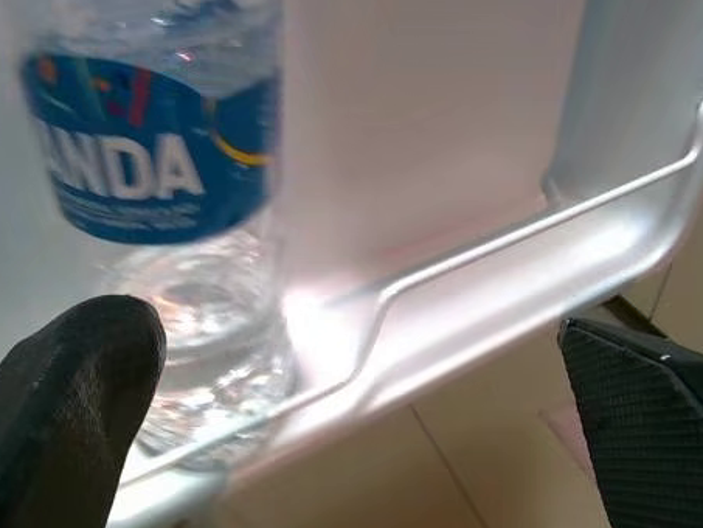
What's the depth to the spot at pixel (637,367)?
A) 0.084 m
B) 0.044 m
A
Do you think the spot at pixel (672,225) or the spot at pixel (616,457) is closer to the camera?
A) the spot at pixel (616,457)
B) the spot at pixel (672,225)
A
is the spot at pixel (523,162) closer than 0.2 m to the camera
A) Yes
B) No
B
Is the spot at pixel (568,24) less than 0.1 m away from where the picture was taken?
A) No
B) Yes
A
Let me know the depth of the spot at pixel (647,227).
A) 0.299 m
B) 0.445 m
A
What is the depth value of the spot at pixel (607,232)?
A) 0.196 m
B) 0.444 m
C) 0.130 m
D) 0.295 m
D
